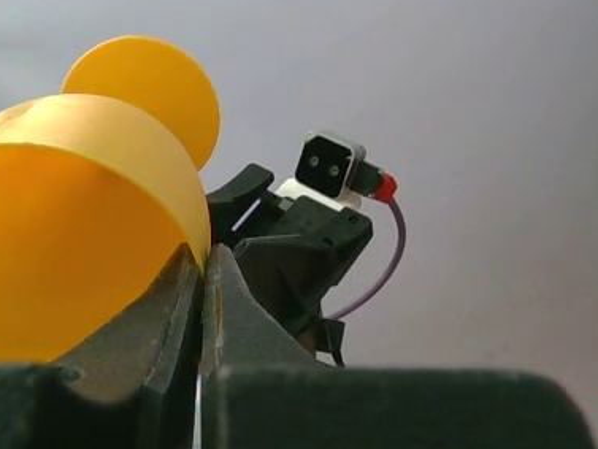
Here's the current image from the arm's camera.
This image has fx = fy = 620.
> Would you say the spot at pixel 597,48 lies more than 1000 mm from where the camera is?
no
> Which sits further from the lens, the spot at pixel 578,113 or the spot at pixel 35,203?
the spot at pixel 578,113
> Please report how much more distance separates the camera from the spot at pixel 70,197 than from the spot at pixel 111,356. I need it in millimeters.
90 mm
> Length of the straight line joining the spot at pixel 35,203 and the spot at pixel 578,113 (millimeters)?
656 mm
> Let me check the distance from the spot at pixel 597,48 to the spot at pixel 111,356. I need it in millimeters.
705 mm
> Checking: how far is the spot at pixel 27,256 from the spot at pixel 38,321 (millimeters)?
18 mm
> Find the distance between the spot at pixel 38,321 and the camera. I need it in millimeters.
163 mm
